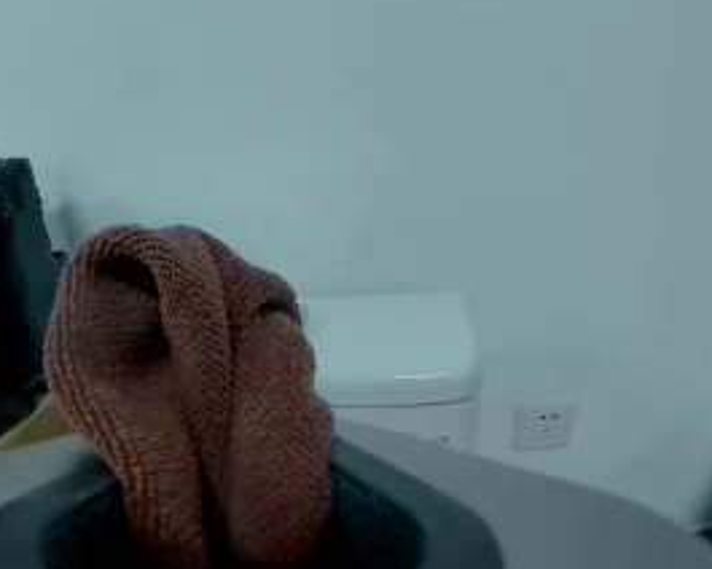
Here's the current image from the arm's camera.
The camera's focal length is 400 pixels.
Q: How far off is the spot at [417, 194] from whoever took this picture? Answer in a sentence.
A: From the lens, the spot at [417, 194] is about 44.6 cm away.
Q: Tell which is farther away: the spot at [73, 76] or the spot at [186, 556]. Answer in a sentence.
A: Between the spot at [186, 556] and the spot at [73, 76], the one that lies farther from the camera is the spot at [73, 76].
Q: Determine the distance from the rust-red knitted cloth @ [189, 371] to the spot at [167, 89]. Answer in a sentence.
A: From the rust-red knitted cloth @ [189, 371] to the spot at [167, 89] it is 46.7 cm.
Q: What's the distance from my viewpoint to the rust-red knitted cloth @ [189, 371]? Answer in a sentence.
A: The distance from the camera to the rust-red knitted cloth @ [189, 371] is 7.4 cm.
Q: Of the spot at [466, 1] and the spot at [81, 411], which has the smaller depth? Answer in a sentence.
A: From the camera's viewpoint, the closer of the spot at [466, 1] and the spot at [81, 411] is the spot at [81, 411].
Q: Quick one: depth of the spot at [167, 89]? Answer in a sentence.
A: The spot at [167, 89] lies at roughly 41.6 cm from the camera.
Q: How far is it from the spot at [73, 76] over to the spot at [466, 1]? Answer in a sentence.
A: From the spot at [73, 76] to the spot at [466, 1] it is 50.9 cm.
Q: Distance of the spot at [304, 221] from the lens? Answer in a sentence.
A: Seen from the camera, the spot at [304, 221] lies at a depth of 47.1 cm.
